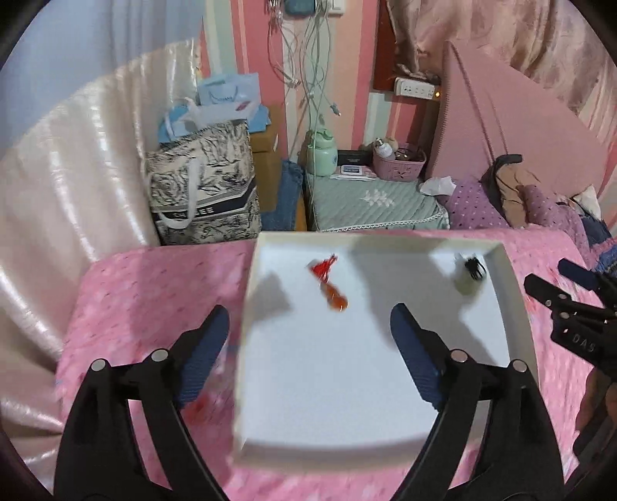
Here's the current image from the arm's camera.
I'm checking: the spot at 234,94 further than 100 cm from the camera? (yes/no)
no
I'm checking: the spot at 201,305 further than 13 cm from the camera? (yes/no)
yes
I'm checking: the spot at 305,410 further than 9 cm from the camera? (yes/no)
yes
